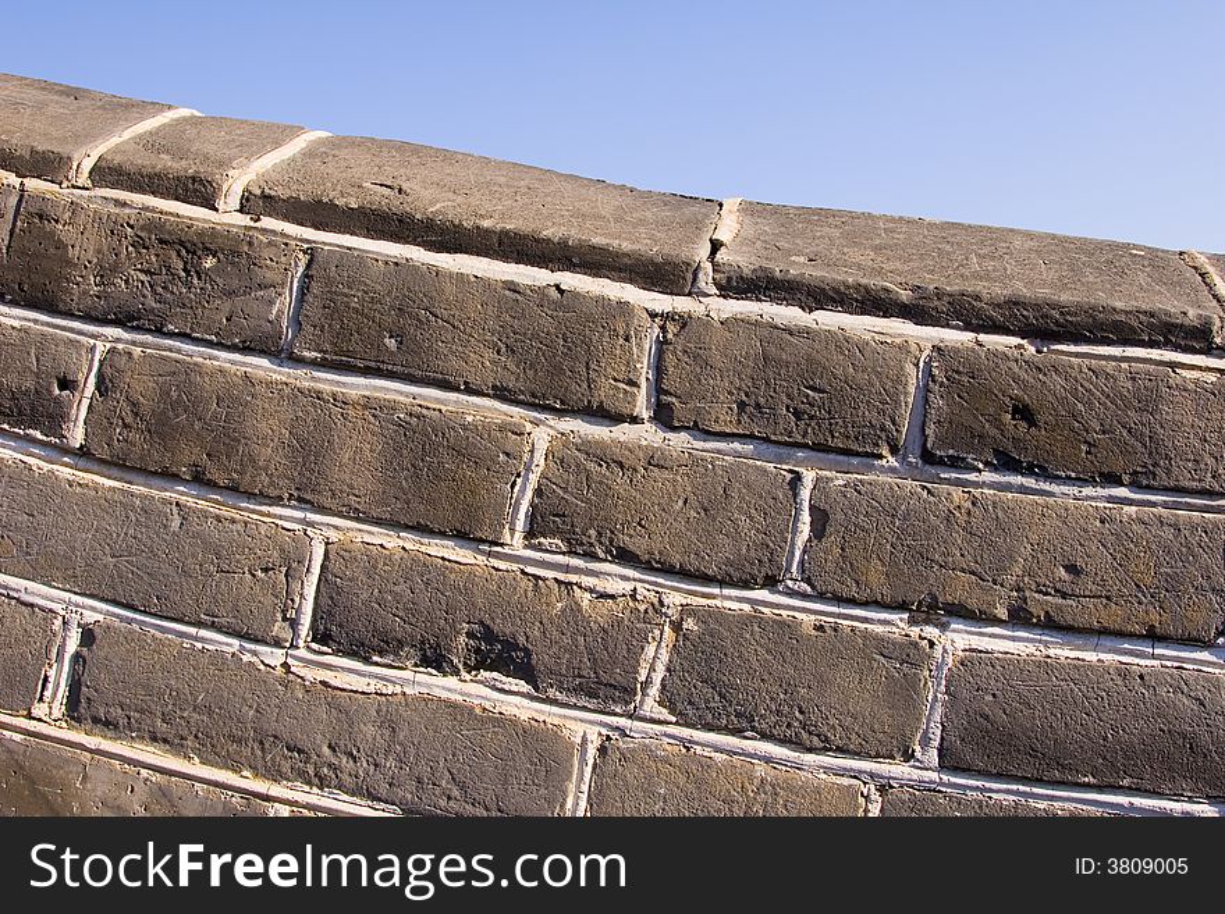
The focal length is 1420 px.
Q1. what depth is the hole in brick at (496,654) at
A1. 1074 mm, roughly.

Q2. Report the depth value at the mortar line at (116,139).
A2. About 1154 mm from the camera.

Q3. I'd like the distance from the camera to the weathered brick at (316,728).
A3. Roughly 1078 mm.

Q4. So how far away from us is pixel (595,661) in this picture?
A4. 1067 mm or so.

Q5. What's the range from the camera to pixel (944,761)?
A5. Around 1062 mm.

Q6. More than 600 mm between the camera and pixel (347,472)?
A6. Yes

Q7. Would you say pixel (796,374) sits under 850 mm away from the camera?
A7. No

